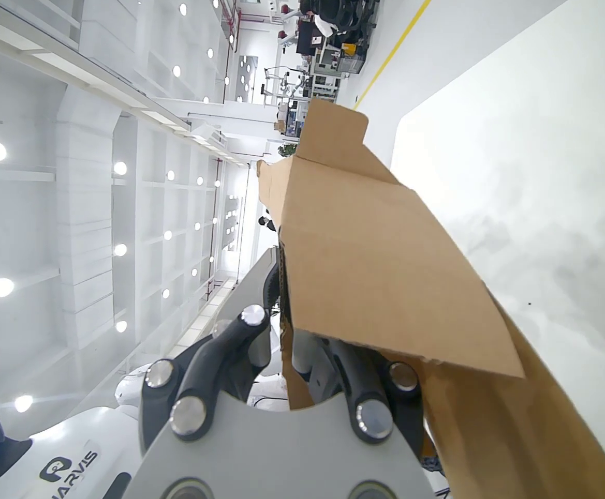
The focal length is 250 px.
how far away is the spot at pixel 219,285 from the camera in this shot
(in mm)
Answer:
6805 mm
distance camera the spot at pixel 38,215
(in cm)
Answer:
298.6 cm
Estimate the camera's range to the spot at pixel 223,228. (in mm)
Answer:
6697 mm
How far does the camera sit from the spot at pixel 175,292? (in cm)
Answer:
557.3 cm
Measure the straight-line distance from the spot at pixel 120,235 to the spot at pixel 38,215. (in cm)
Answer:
120.6 cm
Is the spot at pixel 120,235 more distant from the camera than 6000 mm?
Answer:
No
